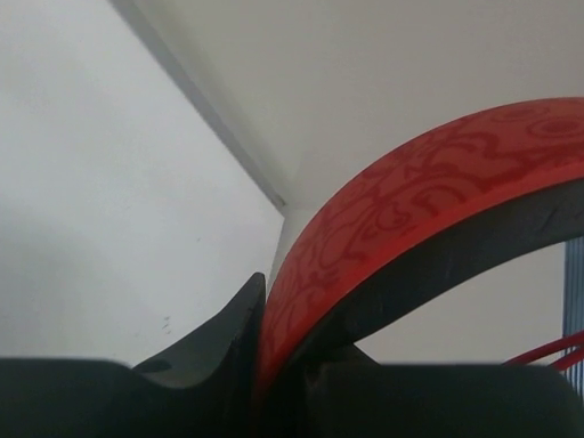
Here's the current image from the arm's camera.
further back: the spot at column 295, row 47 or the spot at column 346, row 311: The spot at column 295, row 47.
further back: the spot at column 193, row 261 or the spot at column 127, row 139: The spot at column 193, row 261.
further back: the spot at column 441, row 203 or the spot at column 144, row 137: The spot at column 144, row 137.
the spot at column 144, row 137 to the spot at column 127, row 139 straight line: 0.029 m.
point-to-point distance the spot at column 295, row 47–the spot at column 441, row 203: 0.491 m.
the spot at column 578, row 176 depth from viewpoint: 0.063 m.
